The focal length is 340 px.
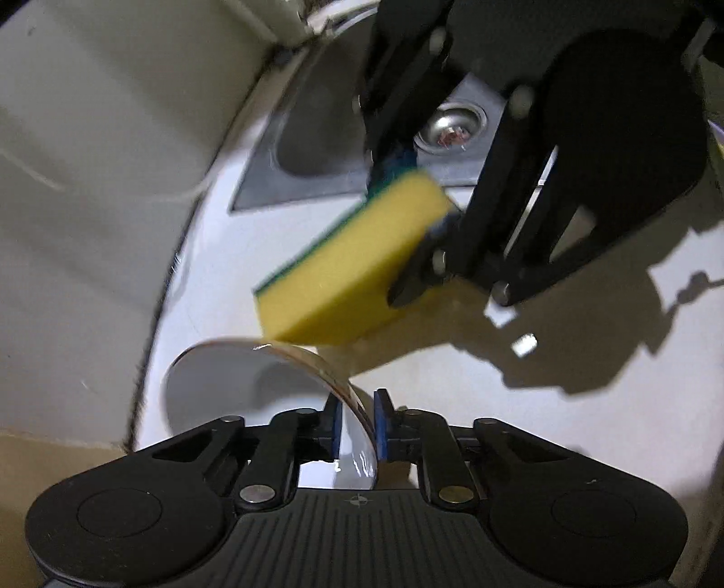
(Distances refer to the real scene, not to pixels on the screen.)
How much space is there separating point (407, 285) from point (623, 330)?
122mm

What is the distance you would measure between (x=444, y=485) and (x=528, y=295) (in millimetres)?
53

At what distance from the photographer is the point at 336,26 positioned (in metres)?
0.390

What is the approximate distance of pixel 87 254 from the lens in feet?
0.869

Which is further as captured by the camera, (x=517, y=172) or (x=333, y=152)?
(x=333, y=152)

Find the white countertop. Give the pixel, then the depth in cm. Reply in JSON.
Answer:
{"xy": [452, 385], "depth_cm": 17.9}

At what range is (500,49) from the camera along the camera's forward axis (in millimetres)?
64

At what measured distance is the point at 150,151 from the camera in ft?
1.001

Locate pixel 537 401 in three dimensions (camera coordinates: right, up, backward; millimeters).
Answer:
(93, -44, -153)

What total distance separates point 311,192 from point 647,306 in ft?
0.874

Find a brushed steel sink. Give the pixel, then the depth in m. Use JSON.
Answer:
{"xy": [316, 149], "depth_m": 0.301}

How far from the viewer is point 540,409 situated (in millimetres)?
152

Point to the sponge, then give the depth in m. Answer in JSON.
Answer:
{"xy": [348, 267], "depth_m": 0.138}

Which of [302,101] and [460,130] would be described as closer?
[460,130]

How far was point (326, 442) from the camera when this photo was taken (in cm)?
10.1

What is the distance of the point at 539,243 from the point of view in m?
0.076

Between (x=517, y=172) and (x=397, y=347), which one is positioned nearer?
(x=517, y=172)

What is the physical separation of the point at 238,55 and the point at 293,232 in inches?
13.93

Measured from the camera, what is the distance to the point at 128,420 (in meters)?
0.321

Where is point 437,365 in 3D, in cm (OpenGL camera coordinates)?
(4.5, -2.8, -18.7)

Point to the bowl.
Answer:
(254, 385)
